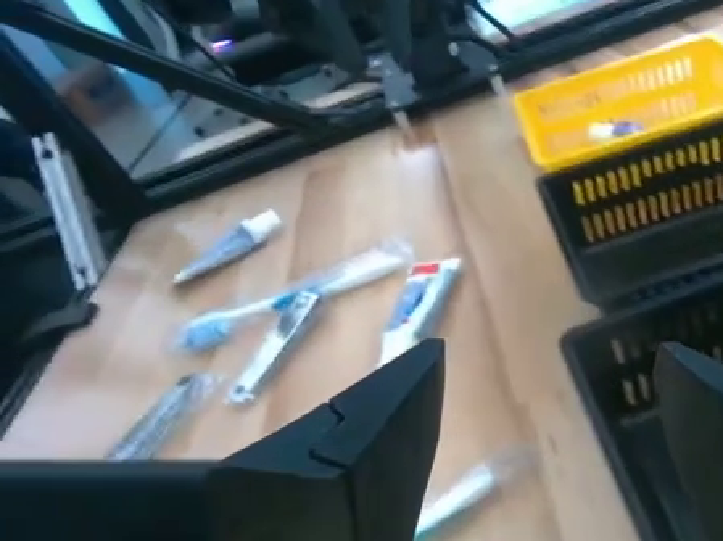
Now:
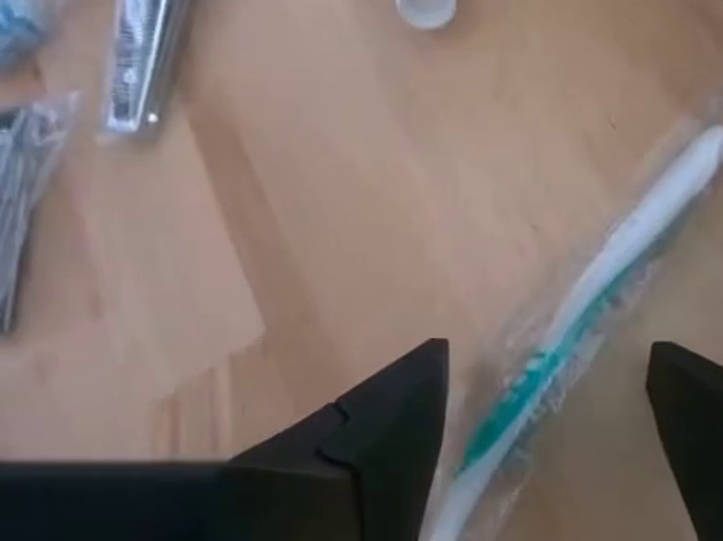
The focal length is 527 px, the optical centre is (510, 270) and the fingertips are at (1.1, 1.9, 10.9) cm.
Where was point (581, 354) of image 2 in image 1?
out of view
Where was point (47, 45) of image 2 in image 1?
[224, 344]
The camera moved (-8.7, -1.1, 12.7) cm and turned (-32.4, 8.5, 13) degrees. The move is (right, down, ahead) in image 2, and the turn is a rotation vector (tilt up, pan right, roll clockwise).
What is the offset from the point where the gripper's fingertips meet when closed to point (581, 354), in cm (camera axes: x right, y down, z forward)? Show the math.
In image 1: out of view, so can't triangulate
Depth by eye ≈ 11.5 cm
Right of the camera = (x − centre x) × depth ÷ focal length = (581 − 510) × 11.5 ÷ 527 = 1.5 cm
Down from the camera = (y − centre y) × depth ÷ focal length = (354 − 270) × 11.5 ÷ 527 = 1.8 cm
Offset = (right, down, depth) − fingertips = (1.5, 1.8, 11.5) − (1.1, 1.9, 10.9) = (0.4, -0.1, 0.6) cm
Between the fingers? maybe
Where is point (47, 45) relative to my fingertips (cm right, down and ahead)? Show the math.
In image 1: (224, 344)
Lens distortion: too large to triangulate
Depth by eye ≈ 18.4 cm
Right of the camera ≈ -16.4 cm
Down from the camera ≈ -8.0 cm
Offset = (right, down, depth) − fingertips = (-16.4, -8.0, 18.4) − (1.1, 1.9, 10.9) = (-17.5, -9.9, 7.5) cm
Between the fingers? no
